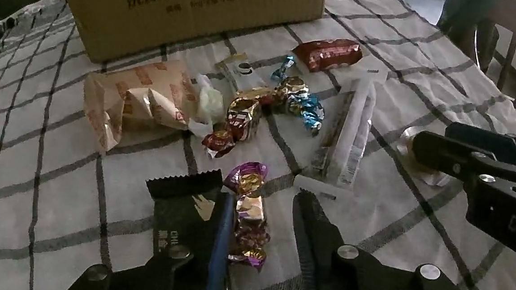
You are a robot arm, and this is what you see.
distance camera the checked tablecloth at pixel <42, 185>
The camera sees the checked tablecloth at pixel <42, 185> at a depth of 14.2cm.
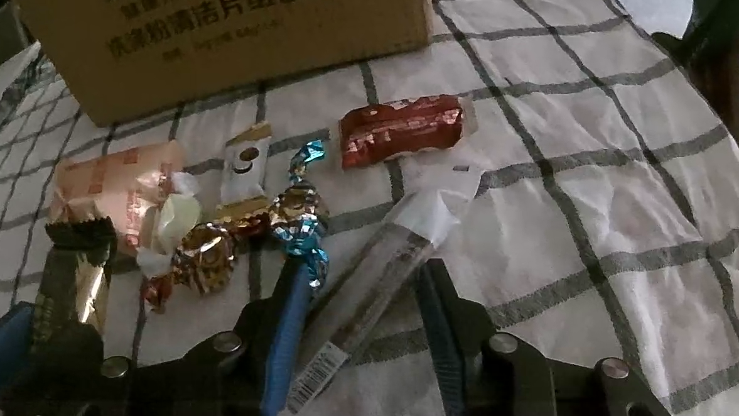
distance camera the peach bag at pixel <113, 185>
The camera sees the peach bag at pixel <113, 185> at a depth of 14.8cm.
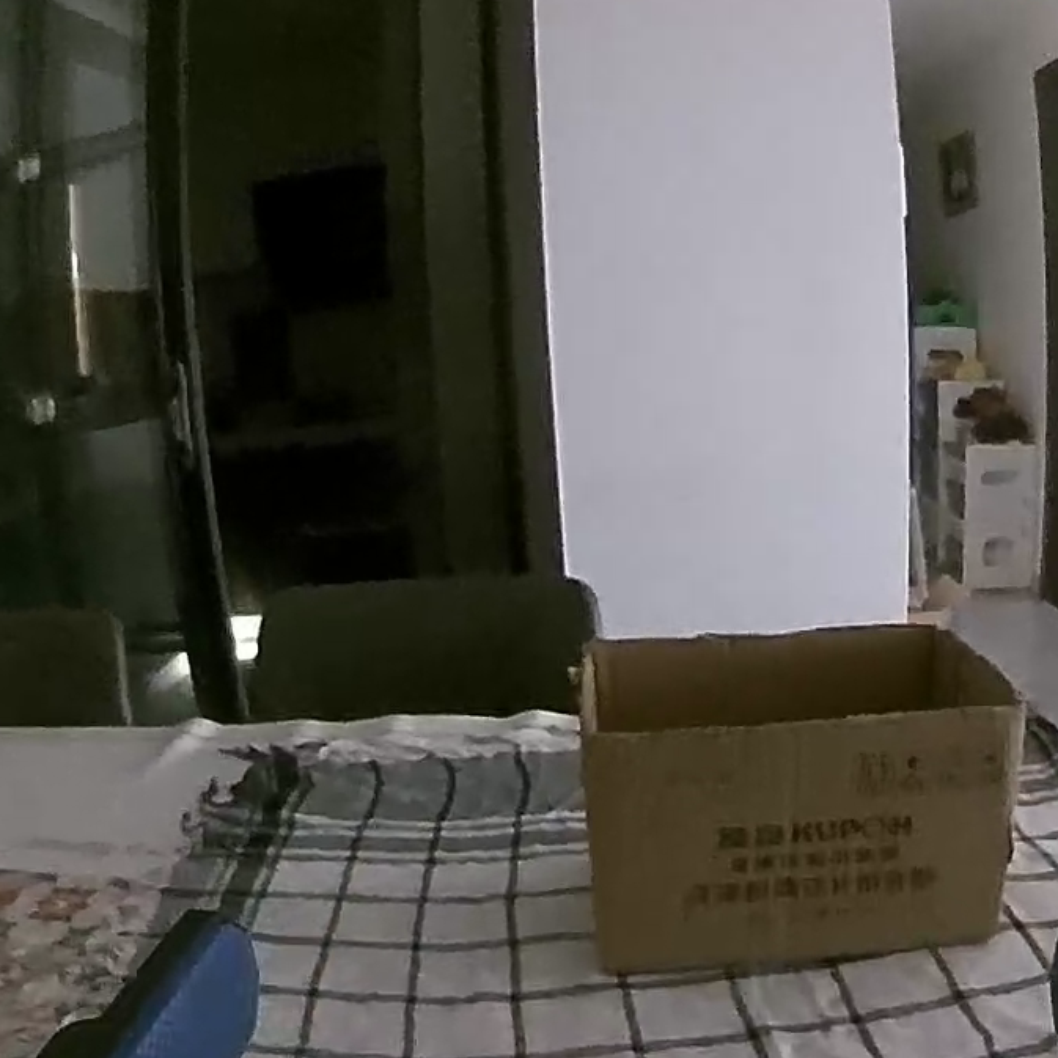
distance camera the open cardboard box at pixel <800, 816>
The camera sees the open cardboard box at pixel <800, 816> at a depth of 48.8cm.
